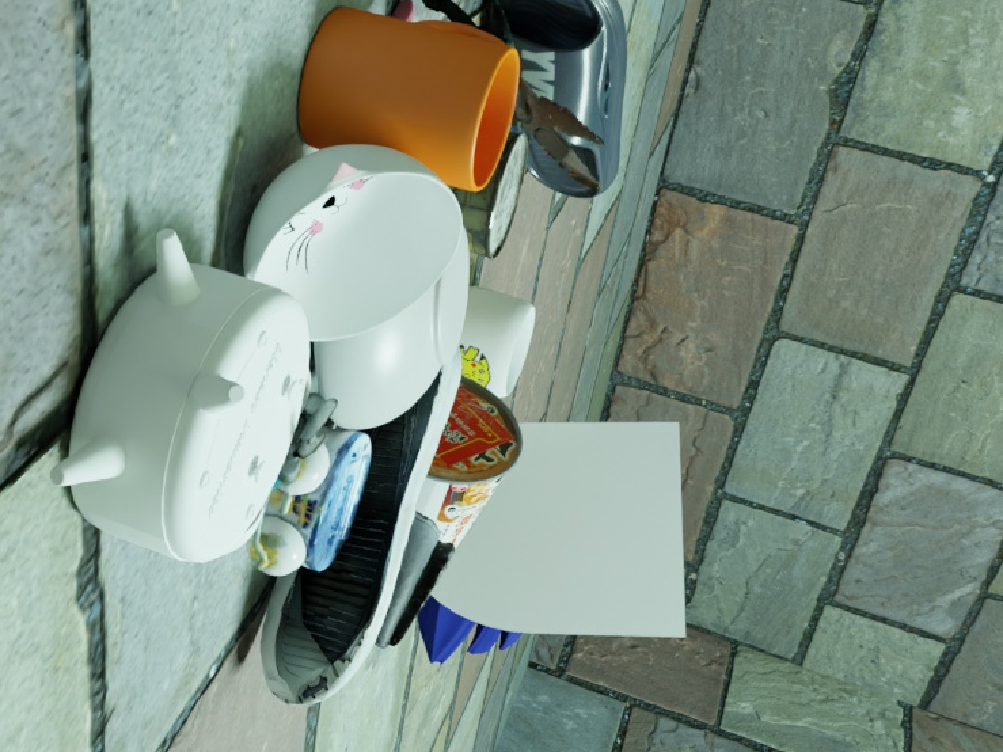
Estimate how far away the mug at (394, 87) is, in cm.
66.9
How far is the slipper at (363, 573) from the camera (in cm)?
83.6
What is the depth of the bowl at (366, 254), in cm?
63.2
